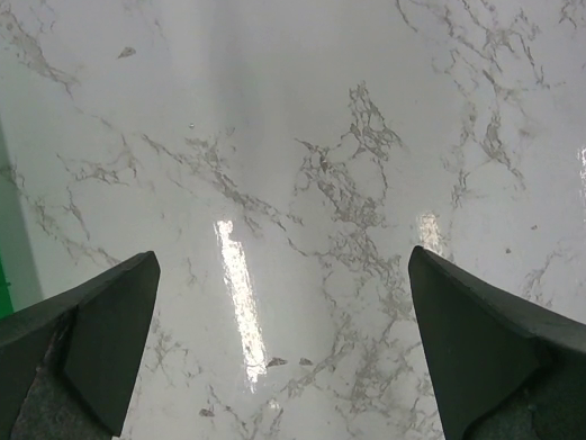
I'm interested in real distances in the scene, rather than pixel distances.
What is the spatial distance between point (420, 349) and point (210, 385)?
0.482 feet

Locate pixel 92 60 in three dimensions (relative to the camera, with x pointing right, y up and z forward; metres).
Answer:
(-0.130, 0.103, 0.279)

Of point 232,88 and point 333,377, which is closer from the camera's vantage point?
point 232,88

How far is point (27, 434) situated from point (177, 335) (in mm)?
234

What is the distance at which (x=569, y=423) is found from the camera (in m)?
0.07

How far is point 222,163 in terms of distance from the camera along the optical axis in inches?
11.33

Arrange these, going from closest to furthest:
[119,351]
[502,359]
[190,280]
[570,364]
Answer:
[570,364], [502,359], [119,351], [190,280]

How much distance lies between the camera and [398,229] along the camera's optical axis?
11.55 inches

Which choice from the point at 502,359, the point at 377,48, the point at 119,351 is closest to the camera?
the point at 502,359

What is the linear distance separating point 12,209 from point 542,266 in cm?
35.8

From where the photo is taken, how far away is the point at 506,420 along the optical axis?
0.286 ft

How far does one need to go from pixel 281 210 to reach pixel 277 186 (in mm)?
17

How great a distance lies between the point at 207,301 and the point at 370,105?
0.555 ft

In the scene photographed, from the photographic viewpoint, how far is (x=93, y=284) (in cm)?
11.3

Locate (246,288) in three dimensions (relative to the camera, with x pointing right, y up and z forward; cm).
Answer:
(-3.1, -4.6, 29.9)

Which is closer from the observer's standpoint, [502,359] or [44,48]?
[502,359]

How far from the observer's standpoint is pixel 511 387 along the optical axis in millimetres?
85

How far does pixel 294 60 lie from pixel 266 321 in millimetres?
174

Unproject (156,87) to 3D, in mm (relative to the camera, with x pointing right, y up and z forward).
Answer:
(-88, 86, 281)

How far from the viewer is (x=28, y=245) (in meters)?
0.30

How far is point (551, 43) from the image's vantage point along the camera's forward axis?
0.908 feet

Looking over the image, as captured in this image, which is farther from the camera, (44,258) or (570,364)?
(44,258)

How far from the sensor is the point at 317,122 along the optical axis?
0.28 m
